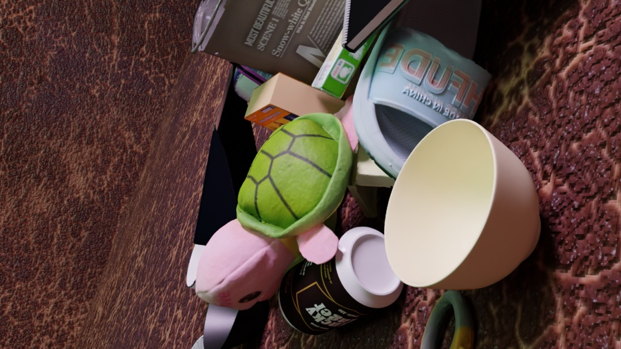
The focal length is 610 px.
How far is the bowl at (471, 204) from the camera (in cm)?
42.5
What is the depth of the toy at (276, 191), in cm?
58.6
